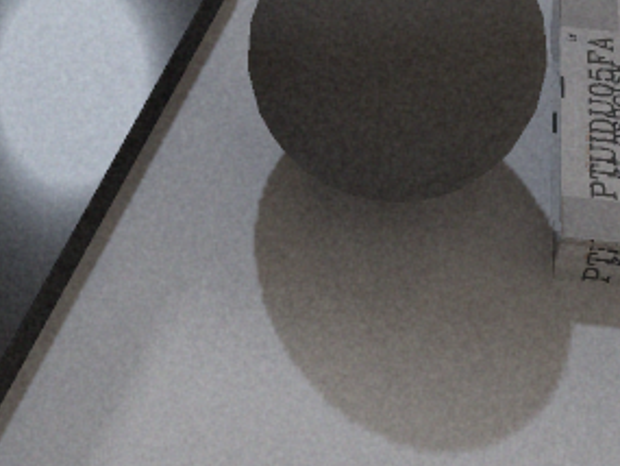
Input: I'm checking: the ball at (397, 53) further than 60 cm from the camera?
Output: No.
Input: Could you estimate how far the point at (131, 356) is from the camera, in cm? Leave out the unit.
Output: 43
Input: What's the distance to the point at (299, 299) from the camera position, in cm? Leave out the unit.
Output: 44
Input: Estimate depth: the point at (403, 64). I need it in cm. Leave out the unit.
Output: 41
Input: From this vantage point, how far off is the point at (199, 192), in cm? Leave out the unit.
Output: 45
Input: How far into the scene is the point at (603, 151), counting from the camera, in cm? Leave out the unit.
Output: 45
